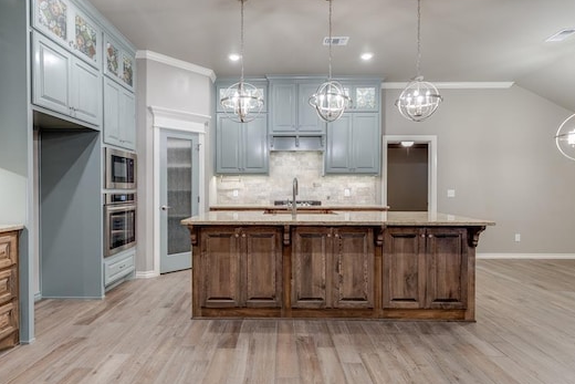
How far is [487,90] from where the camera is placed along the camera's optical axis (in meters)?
6.20

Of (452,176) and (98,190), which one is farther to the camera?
(452,176)

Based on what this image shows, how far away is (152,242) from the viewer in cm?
469

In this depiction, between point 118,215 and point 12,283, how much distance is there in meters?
1.57

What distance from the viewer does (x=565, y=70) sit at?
5263 millimetres

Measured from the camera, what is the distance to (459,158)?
6.19 meters

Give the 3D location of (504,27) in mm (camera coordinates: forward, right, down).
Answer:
(4122, 2479, -1886)

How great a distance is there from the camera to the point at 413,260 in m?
3.24

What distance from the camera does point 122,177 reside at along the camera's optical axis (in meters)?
4.17

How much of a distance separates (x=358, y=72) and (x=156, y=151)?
3.35 meters

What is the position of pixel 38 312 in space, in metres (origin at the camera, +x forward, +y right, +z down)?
(3.33, -2.44, 1.18)

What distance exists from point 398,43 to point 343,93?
1638 mm

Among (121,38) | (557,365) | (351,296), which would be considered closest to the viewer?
(557,365)

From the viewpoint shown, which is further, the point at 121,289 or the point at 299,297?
the point at 121,289

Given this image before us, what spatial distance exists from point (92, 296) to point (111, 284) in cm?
31

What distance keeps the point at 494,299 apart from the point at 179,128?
4.46 m

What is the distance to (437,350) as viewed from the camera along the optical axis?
2716 mm

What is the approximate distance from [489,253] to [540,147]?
6.64 feet

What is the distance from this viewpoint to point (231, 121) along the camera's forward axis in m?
5.76

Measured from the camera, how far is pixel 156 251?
4.74 meters

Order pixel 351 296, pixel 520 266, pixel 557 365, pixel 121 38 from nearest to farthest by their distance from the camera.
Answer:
pixel 557 365 → pixel 351 296 → pixel 121 38 → pixel 520 266

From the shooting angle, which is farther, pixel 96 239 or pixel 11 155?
pixel 96 239

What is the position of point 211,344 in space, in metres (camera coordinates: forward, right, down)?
(2.73, -0.60, 1.19)
